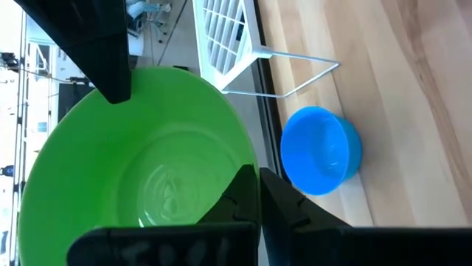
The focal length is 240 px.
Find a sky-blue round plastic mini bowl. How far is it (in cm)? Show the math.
Pixel: (320, 145)
Edges: (286, 172), (350, 124)
Apparent span = √((350 − 286)² + (172 − 124)²) = 80 px
True span ≈ 11.6 cm
Distance from the camera = focal length × true span ÷ apparent span = 240 × 11.6 ÷ 80 = 34.8 cm
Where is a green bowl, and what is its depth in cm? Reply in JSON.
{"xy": [141, 158], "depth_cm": 14.8}
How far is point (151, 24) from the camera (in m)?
5.010
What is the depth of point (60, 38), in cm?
10.3
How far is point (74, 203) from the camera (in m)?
0.133
